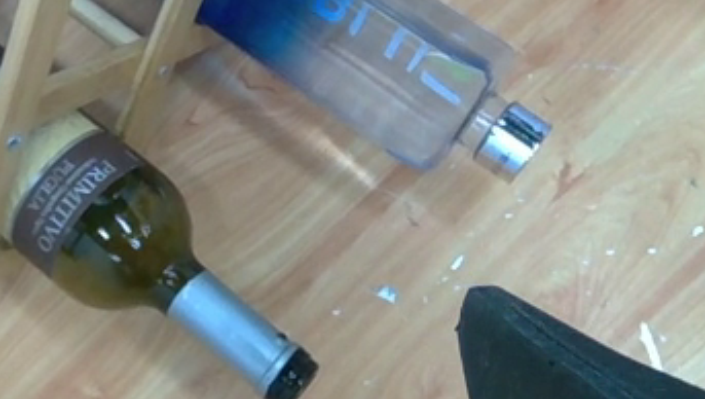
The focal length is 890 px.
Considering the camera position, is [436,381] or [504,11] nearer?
[436,381]

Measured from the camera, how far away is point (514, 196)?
0.505 m

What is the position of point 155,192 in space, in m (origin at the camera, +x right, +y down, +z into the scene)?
(-0.091, -0.003, 0.400)

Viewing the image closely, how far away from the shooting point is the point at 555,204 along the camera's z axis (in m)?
0.504

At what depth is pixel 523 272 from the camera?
49.5 cm

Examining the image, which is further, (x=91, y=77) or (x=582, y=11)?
(x=582, y=11)

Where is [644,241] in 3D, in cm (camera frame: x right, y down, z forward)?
(15.1, 2.2, 50.1)

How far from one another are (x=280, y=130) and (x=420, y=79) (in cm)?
11.9

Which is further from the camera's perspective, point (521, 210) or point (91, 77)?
point (521, 210)

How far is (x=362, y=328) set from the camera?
0.486m

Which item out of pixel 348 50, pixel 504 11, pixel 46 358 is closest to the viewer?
pixel 348 50

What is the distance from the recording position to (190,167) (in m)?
0.506

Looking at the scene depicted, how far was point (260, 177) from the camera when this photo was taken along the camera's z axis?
50.5 cm

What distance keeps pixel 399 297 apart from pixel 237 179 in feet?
0.365

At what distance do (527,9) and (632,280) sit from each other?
164 millimetres

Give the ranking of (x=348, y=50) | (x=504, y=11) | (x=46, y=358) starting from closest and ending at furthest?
(x=348, y=50), (x=46, y=358), (x=504, y=11)

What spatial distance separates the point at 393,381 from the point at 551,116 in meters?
0.172

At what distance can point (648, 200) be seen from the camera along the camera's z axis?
506 millimetres

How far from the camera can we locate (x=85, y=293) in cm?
38.9

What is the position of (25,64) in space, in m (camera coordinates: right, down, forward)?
(-0.122, -0.050, 0.317)

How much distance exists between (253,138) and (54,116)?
0.475ft

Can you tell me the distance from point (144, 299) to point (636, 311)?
0.845 ft

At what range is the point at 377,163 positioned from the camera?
508 millimetres
